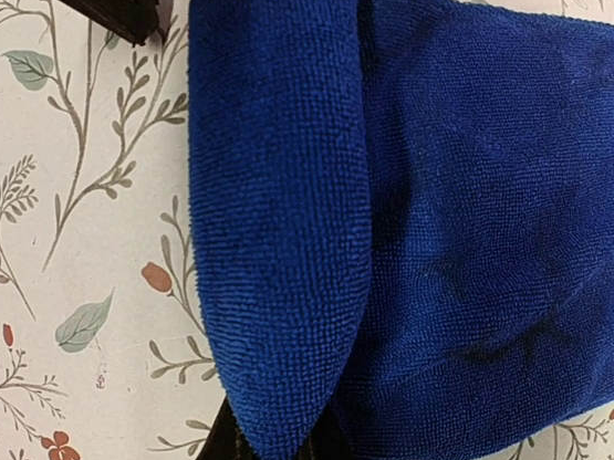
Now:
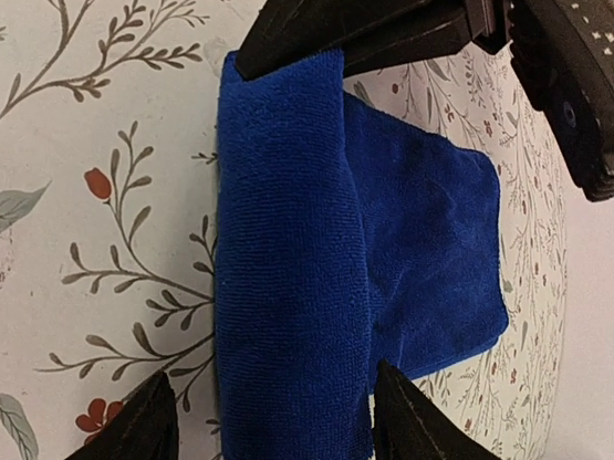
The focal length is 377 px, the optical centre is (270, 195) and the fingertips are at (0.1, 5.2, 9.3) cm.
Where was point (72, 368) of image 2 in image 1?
[180, 448]
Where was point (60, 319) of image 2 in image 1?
[158, 408]
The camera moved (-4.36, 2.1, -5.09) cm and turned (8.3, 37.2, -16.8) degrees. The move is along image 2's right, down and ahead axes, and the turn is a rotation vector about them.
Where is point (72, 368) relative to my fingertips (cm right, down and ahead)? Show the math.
Same point in image 1: (180, 448)
Lens distortion: noticeable, but triangulation still works here
With the camera's turn undone = (180, 448) rotated by (-8.3, -37.2, 16.8) degrees = (-440, 649)
Parallax in x = -440 - 72 = -512 px
Pixels from centre = -440 - 270 = -710 px
Depth = (focal length * move right - pixels from centre * move ahead) / parallax = (377 * (-4.36) - (-710) * (-5.09)) / (-512) = (-1643.72 - 3613.9) / (-512) = -5257.62 / (-512) = 10.3 cm
Right of the camera ~ -6.5 cm
Down from the camera ~ 5.7 cm
Offset = (right, down, depth) - fingertips = (-6.5, 5.7, 10.3) - (0.1, 5.2, 9.3) = (-6.6, 0.5, 1.0) cm
Between the fingers? no
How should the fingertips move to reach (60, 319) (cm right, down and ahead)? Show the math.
Same point in image 1: (158, 408)
Lens distortion: noticeable, but triangulation still works here
With the camera's turn undone = (158, 408) rotated by (-8.3, -37.2, 16.8) degrees = (-470, 566)
Parallax in x = -470 - 60 = -530 px
Pixels from centre = -470 - 270 = -740 px
Depth = (focal length * move right - pixels from centre * move ahead) / parallax = (377 * (-4.36) - (-740) * (-5.09)) / (-530) = (-1643.72 - 3766.6) / (-530) = -5410.32 / (-530) = 10.2 cm
Right of the camera ~ -6.6 cm
Down from the camera ~ 3.9 cm
Offset = (right, down, depth) - fingertips = (-6.6, 3.9, 10.2) - (0.1, 5.2, 9.3) = (-6.7, -1.3, 0.9) cm
Between the fingers? no
